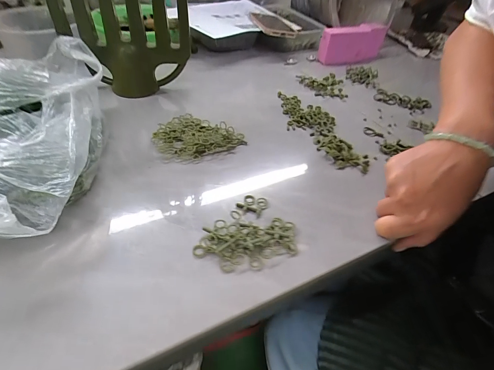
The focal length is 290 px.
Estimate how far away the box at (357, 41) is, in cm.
67.2
